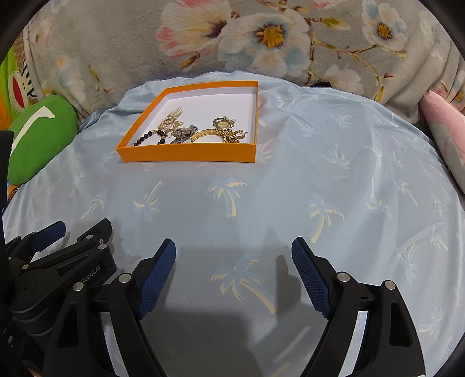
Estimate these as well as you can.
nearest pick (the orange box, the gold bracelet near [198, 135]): gold bracelet
